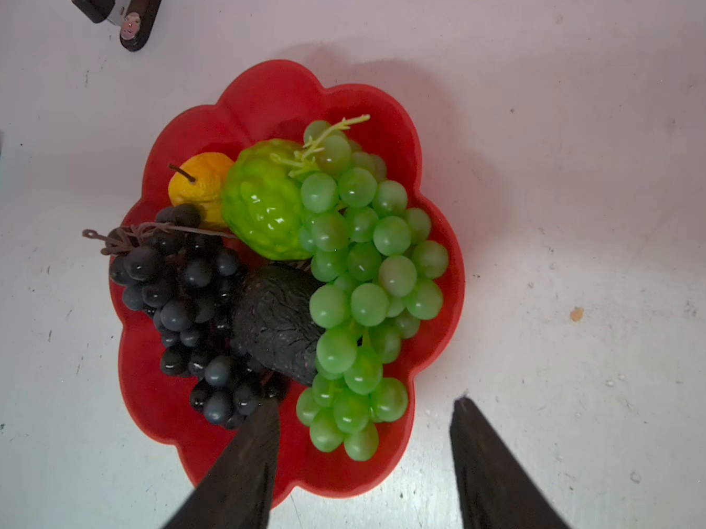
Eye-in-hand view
Query: Would at least one of these be false in the camera view: 'the avocado located at (275,324) is left of the gripper', 'the gripper is right of the avocado located at (275,324)'?
a. no b. yes
Result: a. no
Query: Would an arrow drawn from the gripper pointing away from the avocado located at (275,324) aim to the left or right?
a. left b. right
Result: b. right
